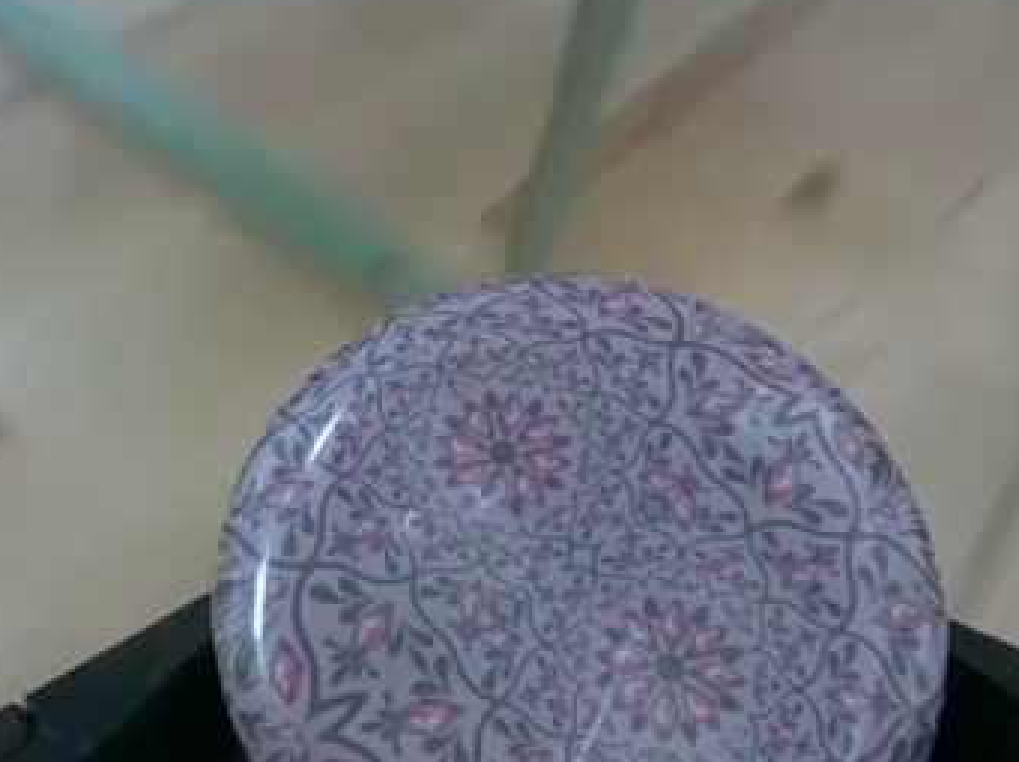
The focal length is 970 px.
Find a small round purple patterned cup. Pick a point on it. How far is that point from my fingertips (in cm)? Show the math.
Where the fingertips would meet: at (555, 625), depth ≈ 11.0 cm
Small round purple patterned cup: at (584, 614), depth ≈ 7.6 cm
Forward = object depth − fingertip depth = 7.6 − 11.0 = -3.4 cm
Right of the fingertips ≈ -0.1 cm
Down from the fingertips ≈ -0.7 cm
Distance = √(forward² + right² + down²) = √((-3.4)² + (-0.1)² + (-0.7)²) = 3.5 cm
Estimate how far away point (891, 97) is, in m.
0.274
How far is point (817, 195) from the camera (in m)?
0.247
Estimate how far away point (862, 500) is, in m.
0.081
